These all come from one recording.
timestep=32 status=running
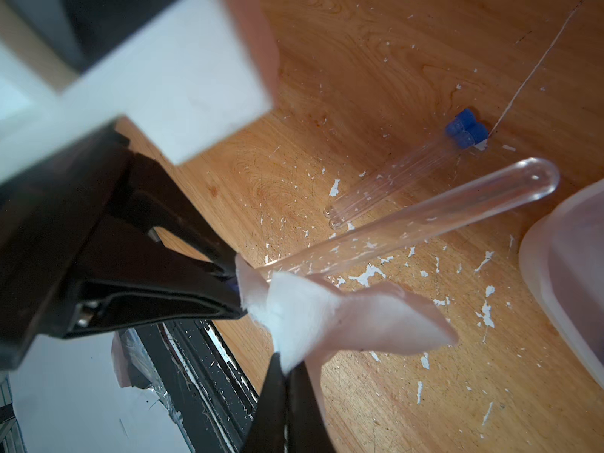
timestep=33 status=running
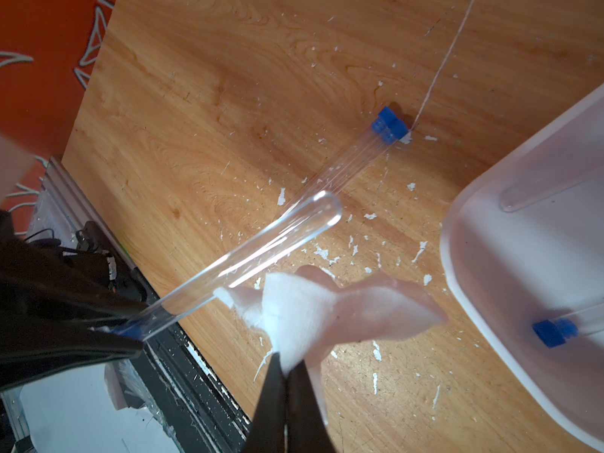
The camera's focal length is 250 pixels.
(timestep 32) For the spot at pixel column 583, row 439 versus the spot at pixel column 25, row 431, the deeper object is the spot at pixel column 25, row 431.
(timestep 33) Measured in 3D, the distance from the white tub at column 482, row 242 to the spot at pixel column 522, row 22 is 6.7 inches.
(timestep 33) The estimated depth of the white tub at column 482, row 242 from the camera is 8.6 inches.
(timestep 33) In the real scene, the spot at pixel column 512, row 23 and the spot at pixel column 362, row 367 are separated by 12.3 inches, point to point.
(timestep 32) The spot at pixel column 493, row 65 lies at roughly 9.7 inches from the camera.
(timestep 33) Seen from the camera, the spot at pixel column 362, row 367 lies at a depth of 10.2 inches.
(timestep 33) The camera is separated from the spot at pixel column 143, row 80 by 15.8 inches.
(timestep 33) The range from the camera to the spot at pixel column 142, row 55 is 15.8 inches.
